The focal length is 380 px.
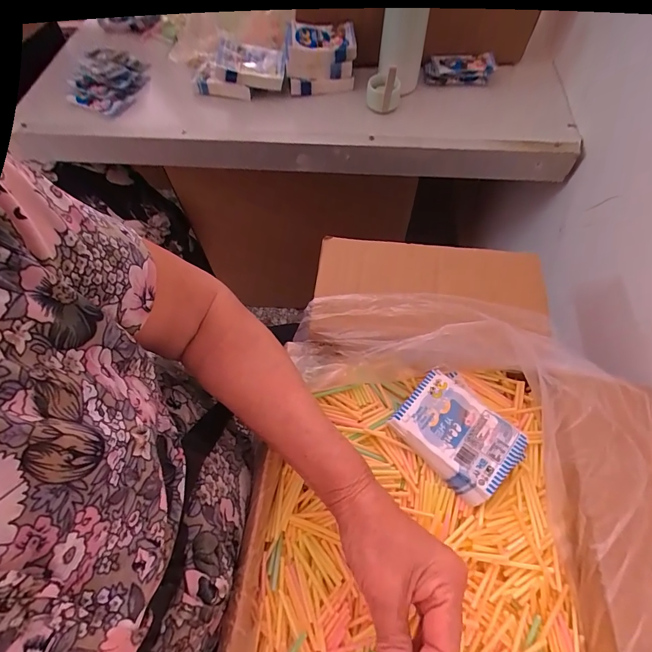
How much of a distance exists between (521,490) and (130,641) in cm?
32.0

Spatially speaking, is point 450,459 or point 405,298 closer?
point 450,459

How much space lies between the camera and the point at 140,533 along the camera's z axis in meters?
0.23

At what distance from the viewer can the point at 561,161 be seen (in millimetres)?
547

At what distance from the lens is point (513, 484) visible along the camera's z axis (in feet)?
1.14

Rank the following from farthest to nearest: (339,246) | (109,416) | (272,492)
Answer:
(339,246), (272,492), (109,416)

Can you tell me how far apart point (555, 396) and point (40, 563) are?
1.182 ft

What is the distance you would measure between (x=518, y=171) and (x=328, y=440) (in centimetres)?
49.7

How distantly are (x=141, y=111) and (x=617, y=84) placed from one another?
0.75 m

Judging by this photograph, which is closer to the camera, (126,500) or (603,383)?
(126,500)

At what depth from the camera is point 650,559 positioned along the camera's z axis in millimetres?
293

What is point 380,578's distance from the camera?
23.9cm

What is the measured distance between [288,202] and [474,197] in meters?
0.32

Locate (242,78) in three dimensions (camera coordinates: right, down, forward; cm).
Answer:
(-12.9, -38.1, 58.1)

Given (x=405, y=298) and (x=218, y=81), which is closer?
(x=405, y=298)

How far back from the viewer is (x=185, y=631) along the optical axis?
10.35 inches

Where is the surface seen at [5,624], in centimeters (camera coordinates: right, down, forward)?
(-14.5, 13.6, 17.1)

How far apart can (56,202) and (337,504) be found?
0.27 meters

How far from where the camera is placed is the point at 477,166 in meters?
0.55

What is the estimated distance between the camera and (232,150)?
582 millimetres

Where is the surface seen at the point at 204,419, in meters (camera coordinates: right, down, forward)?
(-0.111, 0.085, 0.344)

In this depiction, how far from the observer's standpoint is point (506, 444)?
34.1cm

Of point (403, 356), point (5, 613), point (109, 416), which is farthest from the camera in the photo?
point (403, 356)
